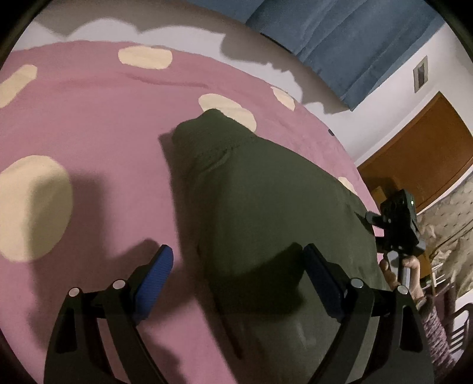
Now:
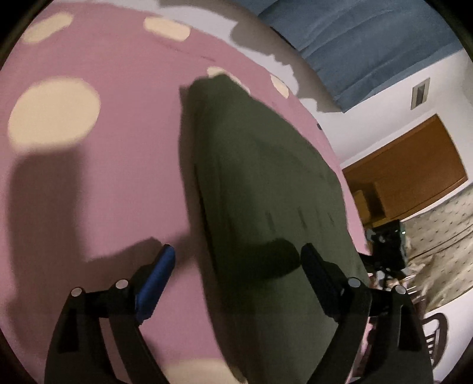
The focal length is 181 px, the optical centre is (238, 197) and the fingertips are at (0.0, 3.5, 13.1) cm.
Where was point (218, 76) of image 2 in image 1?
[206, 113]
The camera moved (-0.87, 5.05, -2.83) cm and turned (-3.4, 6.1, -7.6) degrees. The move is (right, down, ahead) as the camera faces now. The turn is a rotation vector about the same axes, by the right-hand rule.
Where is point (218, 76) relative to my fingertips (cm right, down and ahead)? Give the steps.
In image 1: (206, 113)
Lens distortion: too large to triangulate
Depth by eye ≈ 17.3 cm
Right of the camera ≈ -2.3 cm
Down from the camera ≈ -13.8 cm
Offset = (right, down, depth) − fingertips = (-2.3, -13.8, 17.3) − (0.0, 3.5, 13.1) = (-2.3, -17.3, 4.2) cm
Between the fingers? no
